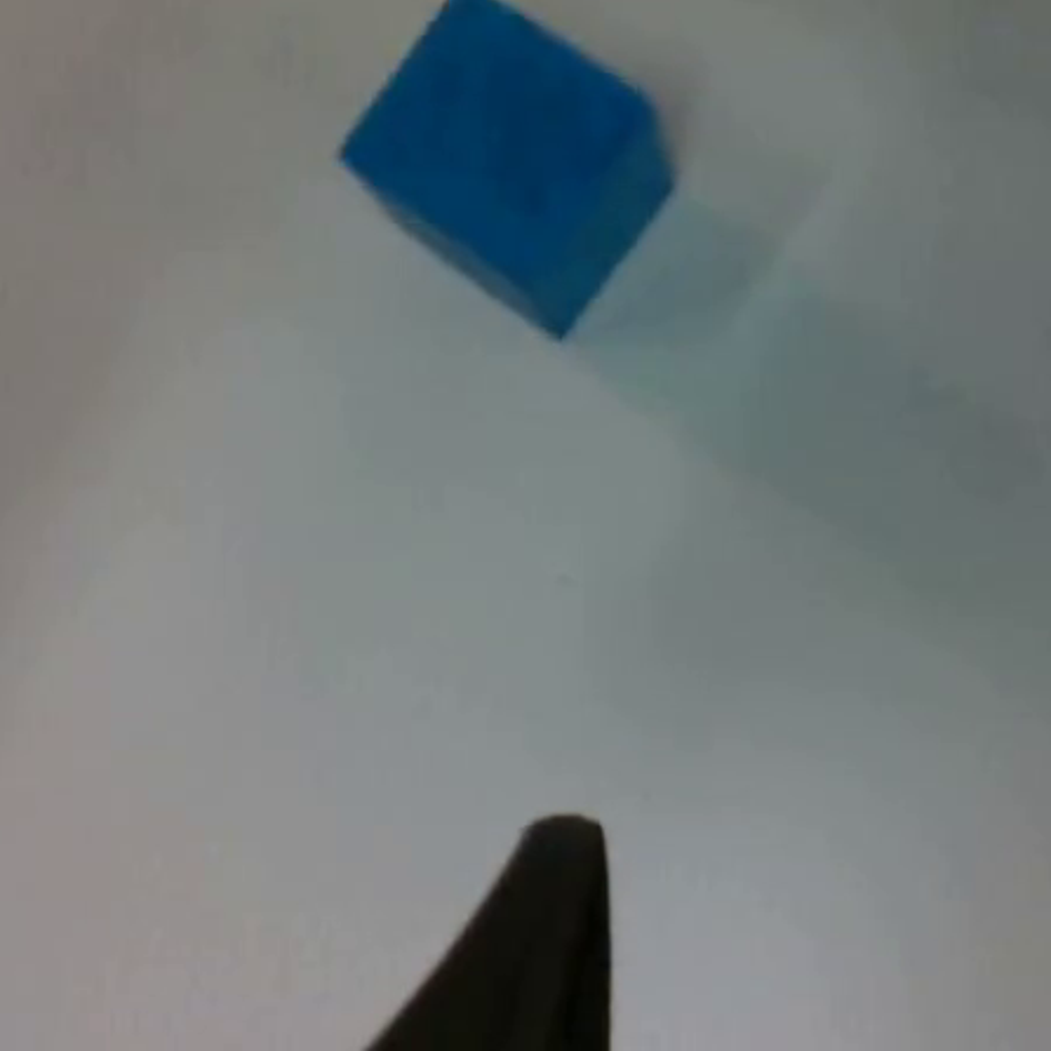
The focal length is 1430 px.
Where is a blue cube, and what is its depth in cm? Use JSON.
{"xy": [511, 156], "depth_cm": 30.3}
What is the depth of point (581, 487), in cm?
33.7
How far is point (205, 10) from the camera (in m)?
0.364
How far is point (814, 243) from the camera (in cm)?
34.1
